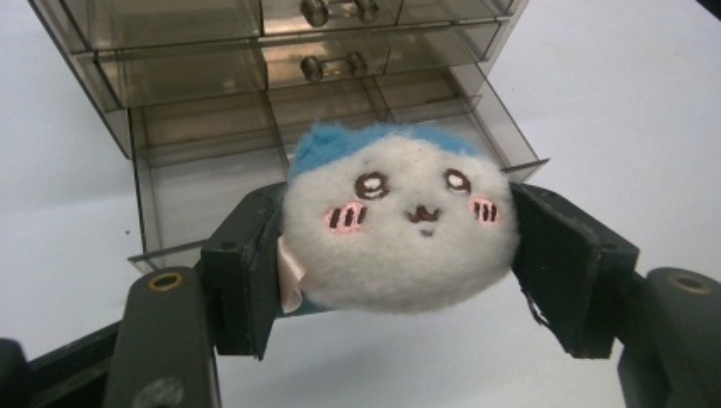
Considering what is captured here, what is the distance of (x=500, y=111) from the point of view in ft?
0.797

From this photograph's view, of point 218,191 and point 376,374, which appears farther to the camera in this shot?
point 218,191

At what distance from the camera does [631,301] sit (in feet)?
0.221

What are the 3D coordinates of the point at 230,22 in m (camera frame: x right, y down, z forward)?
(-0.058, -0.081, 0.164)

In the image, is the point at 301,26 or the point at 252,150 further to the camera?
the point at 252,150

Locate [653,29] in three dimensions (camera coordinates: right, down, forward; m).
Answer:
(0.315, -0.188, 0.394)

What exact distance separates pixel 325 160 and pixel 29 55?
10.95 inches

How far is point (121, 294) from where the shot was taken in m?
0.173

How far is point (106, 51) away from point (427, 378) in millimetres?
204

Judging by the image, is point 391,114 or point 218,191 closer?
point 218,191

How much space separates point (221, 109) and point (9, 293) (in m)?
0.142

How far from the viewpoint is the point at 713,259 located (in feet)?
0.795

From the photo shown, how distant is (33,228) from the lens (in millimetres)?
183

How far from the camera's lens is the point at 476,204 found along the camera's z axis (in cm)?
7.9

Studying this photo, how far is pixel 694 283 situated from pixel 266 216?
0.081 meters

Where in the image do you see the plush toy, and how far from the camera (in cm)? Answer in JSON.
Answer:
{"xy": [400, 225], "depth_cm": 7.3}

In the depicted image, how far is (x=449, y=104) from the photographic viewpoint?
0.905 ft

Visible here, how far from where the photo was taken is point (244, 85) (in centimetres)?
19.4
